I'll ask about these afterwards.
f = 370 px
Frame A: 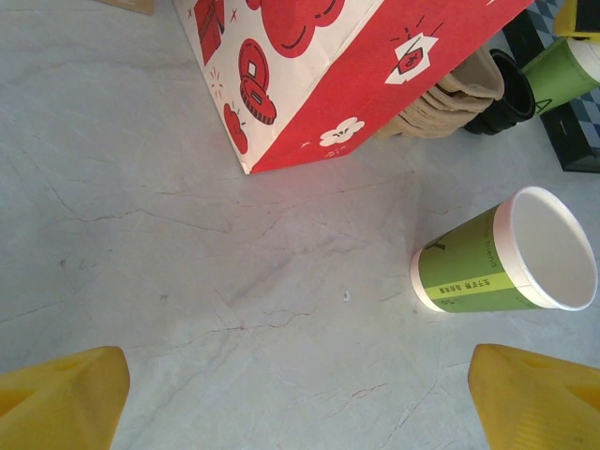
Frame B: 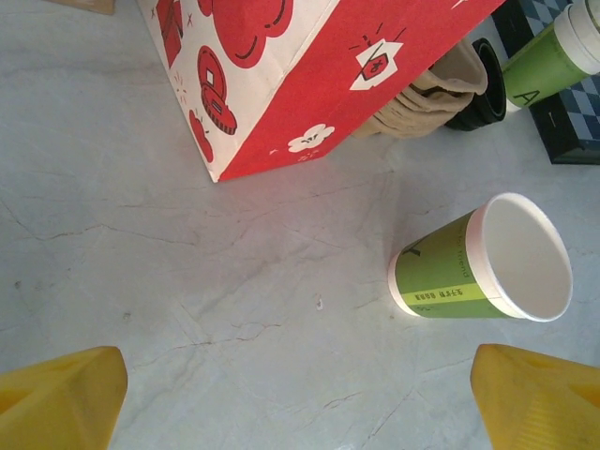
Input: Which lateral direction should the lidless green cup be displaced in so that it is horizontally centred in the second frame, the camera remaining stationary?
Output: left
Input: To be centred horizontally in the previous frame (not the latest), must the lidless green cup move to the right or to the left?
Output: left
